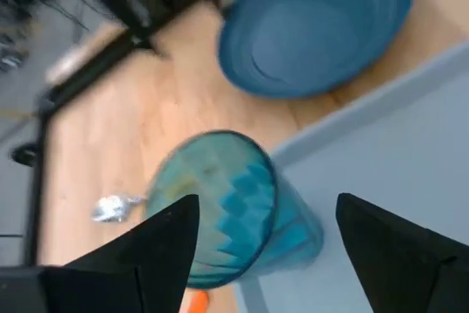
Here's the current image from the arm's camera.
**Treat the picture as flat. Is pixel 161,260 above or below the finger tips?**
below

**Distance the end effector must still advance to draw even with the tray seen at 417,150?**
5.7 in

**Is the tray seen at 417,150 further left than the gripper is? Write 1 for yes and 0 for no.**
0

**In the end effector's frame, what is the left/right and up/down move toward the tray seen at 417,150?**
right by 5.6 in, down by 0.9 in

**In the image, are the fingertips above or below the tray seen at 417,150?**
below

